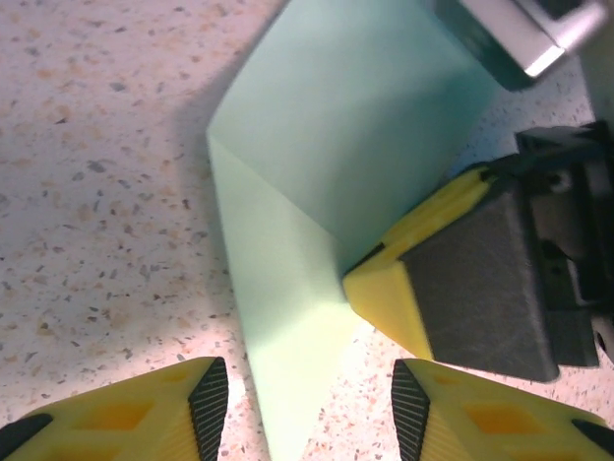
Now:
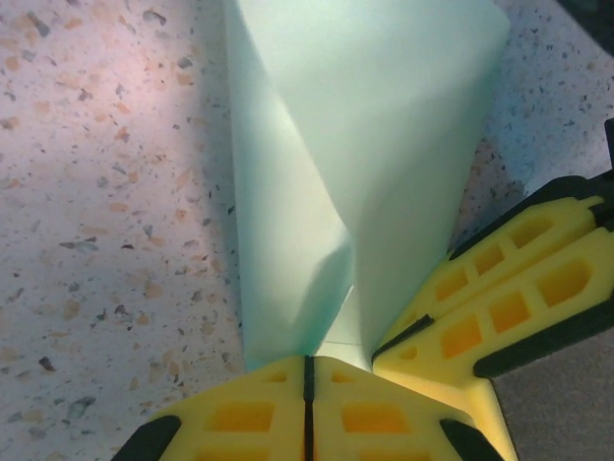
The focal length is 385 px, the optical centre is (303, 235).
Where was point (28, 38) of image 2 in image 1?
[215, 16]
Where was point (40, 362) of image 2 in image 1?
[183, 201]
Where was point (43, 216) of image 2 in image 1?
[202, 114]
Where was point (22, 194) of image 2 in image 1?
[194, 99]
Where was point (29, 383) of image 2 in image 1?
[174, 213]
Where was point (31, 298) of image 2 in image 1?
[186, 161]
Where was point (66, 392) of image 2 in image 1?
[193, 225]
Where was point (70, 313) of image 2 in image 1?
[205, 176]
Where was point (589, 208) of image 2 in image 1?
moved
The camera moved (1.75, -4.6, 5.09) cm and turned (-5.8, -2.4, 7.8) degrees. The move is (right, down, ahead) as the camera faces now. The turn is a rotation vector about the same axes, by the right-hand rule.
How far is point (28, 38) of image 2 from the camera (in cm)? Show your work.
Match in image 1: (215, 16)
Lens distortion: small
Without the rotation = (215, 16) rotated by (5.8, 2.4, -7.8) degrees = (194, -22)
Parallax in x = 194 − 28 = 166 px
Pixels from centre = 194 − 303 = -109 px
Depth = (focal length × move right − pixels from centre × move ahead) ÷ parallax = (385 × 1.75 − (-109) × 5.09) ÷ 166 = (673.75 − (-554.81)) ÷ 166 = 1228.56 ÷ 166 = 7.4 cm
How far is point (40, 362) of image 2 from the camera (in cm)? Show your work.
Match in image 1: (183, 201)
Lens distortion: small
Without the rotation = (183, 201) rotated by (5.8, 2.4, -7.8) degrees = (193, 178)
Parallax in y = 178 − 362 = -184 px
Pixels from centre = 178 − 235 = -57 px
Depth = (focal length × move down − pixels from centre × move ahead) ÷ parallax = (385 × (-4.6) − (-57) × 5.09) ÷ (-184) = (-1771 − (-290.13)) ÷ (-184) = -1480.87 ÷ (-184) = 8.0 cm
